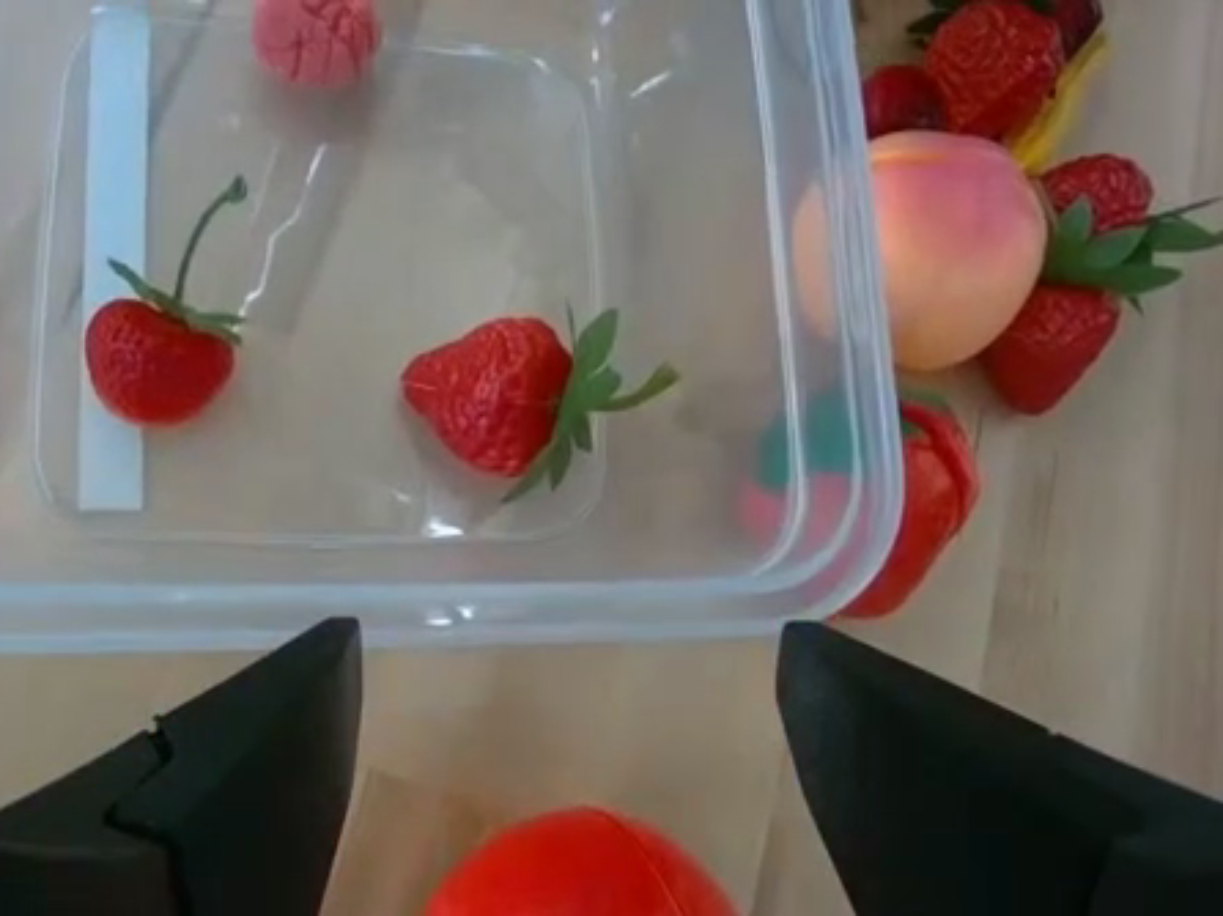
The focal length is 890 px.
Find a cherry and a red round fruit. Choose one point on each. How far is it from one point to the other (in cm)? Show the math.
Cherry: pixel (160, 360), depth ≈ 16.7 cm
Red round fruit: pixel (568, 906), depth ≈ 13.8 cm
Gap in the image plane ≈ 11.7 cm
Depth gap = 16.7 - 13.8 = 2.9 cm
Total distance = sqrt(gap in the image plane^2 + depth gap^2) = sqrt(11.7^2 + 2.9^2) = 12.1 cm
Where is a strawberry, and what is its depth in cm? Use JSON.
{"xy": [500, 390], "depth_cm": 17.2}
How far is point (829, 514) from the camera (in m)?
0.139
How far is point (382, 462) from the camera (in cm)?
19.0
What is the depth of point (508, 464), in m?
0.177
